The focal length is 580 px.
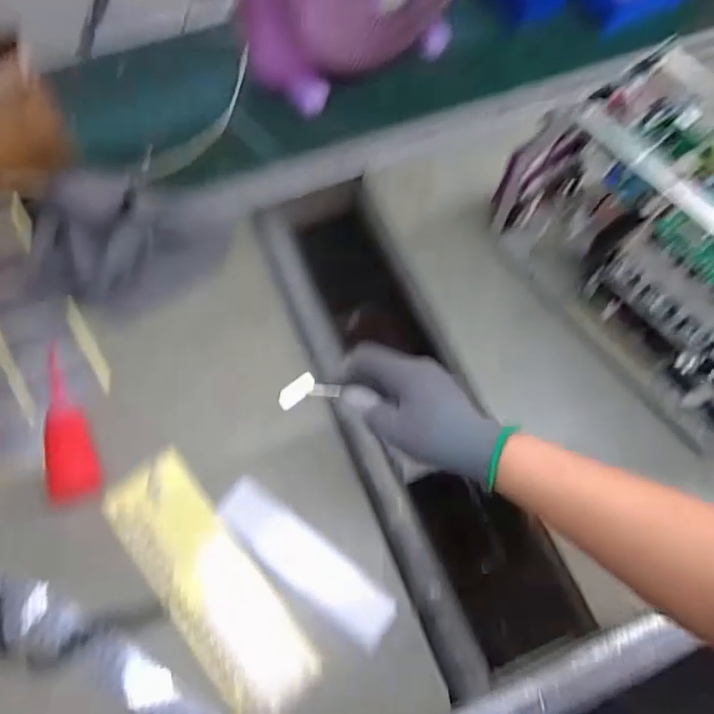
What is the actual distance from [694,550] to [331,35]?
66.4 centimetres

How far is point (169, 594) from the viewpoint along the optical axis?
0.558 meters

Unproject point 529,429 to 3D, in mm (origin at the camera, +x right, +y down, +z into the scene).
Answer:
(191, 80, 640)

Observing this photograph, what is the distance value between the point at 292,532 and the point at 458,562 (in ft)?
1.570

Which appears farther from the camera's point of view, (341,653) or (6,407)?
(6,407)

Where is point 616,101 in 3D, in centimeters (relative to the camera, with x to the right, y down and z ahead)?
(23.1, -22.8, 50.6)

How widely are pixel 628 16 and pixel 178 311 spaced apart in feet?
2.544

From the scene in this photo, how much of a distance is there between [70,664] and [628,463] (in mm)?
597

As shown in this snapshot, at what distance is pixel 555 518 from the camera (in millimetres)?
377

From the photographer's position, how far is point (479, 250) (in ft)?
2.224

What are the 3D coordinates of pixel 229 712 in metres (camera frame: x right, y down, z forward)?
(-0.114, 0.318, 0.522)

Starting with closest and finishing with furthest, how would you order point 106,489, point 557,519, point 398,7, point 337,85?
point 557,519 → point 106,489 → point 398,7 → point 337,85

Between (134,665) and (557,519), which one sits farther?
(134,665)

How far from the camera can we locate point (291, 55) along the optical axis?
28.58 inches

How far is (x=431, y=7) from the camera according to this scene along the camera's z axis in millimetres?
759

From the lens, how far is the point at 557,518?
0.376 meters

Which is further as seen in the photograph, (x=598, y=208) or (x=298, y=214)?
(x=298, y=214)

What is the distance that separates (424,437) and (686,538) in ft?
0.571

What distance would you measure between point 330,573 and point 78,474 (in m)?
0.268

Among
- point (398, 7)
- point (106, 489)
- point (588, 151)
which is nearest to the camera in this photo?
point (588, 151)

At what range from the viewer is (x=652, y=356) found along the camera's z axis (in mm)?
628

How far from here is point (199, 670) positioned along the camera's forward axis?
533 mm

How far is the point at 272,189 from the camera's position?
0.720 meters
